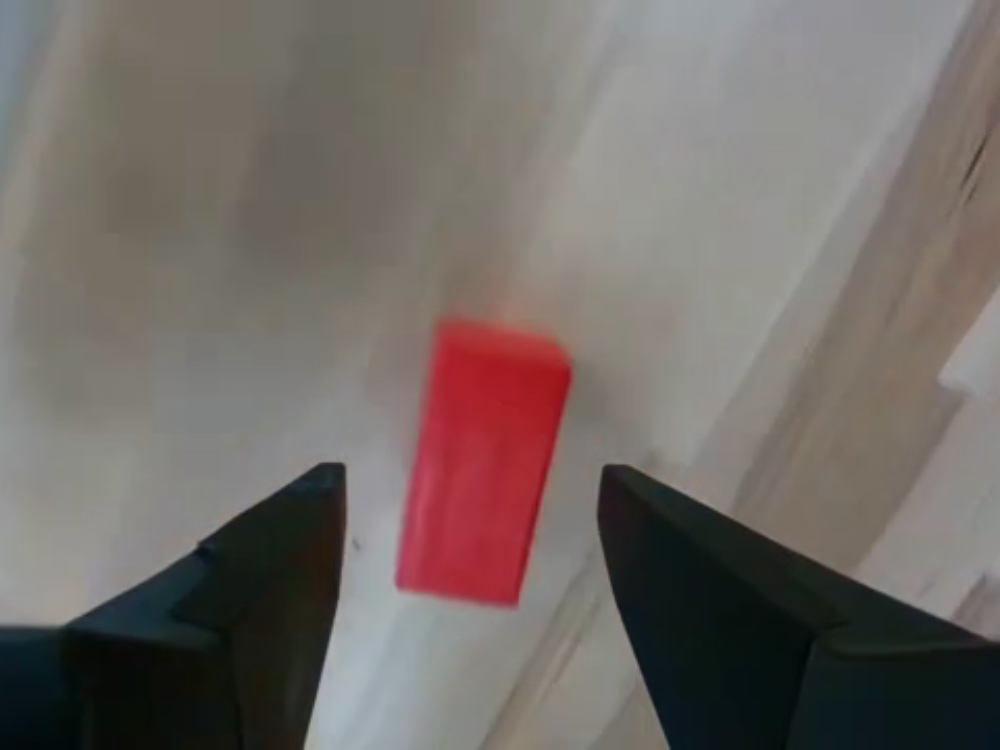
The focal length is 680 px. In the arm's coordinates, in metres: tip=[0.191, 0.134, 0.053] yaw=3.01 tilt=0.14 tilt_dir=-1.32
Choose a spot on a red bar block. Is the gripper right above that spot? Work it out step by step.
Red bar block: at (498, 378)
Where the gripper would land: (479, 430)
Error right in the image ~ 0.005 m
Error up in the image ~ 0.012 m
Image right, in the arm's axes = (cos(yaw), sin(yaw)) = (cos(3.01), sin(3.01)) = (-0.991, 0.131)
Image up, in the arm's axes = (-sin(yaw), cos(yaw)) = (-0.131, -0.991)
Move = error right * image right + error up * image up = 0.005 * (-0.991, 0.131) + 0.012 * (-0.131, -0.991) = (-0.007, -0.011) m
Goal = tip + move = (0.191, 0.134) + (-0.007, -0.011) = (0.184, 0.123) m
Distance to move = sqrt((-0.007)**2 + (-0.011)**2) = 0.013 m
Lined up (within 0.02 m)? 0.013 < 0.02, so yes
